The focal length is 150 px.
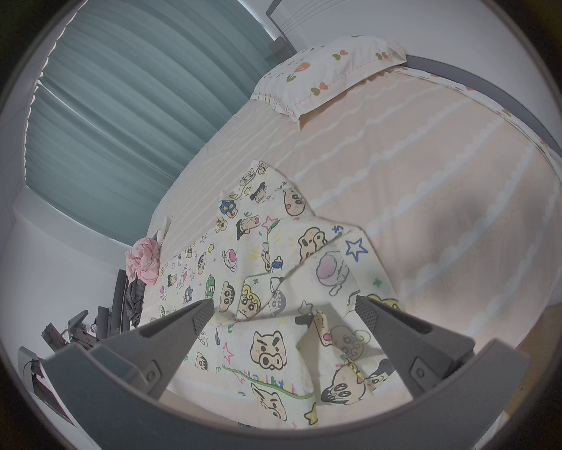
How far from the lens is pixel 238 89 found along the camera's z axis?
3.320 ft

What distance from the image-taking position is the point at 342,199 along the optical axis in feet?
0.644

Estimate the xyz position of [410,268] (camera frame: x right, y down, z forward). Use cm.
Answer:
(13.2, 4.4, 12.2)

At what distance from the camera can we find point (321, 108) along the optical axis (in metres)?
0.317

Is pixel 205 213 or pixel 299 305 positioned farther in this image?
pixel 205 213

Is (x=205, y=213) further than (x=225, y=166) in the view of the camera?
No

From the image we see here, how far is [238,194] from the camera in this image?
359 mm

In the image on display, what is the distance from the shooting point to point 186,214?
21.80 inches

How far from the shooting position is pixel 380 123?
204mm

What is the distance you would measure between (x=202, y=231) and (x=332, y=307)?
382 millimetres

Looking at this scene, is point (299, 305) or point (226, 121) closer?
point (299, 305)

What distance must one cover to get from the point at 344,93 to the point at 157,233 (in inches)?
38.72

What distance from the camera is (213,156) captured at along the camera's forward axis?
67.7 cm

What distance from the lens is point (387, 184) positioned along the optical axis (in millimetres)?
167

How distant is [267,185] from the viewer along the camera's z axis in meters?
0.289

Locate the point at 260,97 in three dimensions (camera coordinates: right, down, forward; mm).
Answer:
(-105, -662, 641)

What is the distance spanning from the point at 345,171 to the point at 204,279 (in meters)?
0.349

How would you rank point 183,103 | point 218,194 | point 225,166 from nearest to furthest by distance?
point 218,194 < point 225,166 < point 183,103

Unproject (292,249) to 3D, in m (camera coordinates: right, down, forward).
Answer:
(0.015, 0.032, 0.194)

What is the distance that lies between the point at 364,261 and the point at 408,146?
181mm

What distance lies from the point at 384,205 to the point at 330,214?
69 mm

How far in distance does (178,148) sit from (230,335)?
1.666 metres

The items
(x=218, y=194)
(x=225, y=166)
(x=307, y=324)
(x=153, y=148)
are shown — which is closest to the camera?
(x=307, y=324)
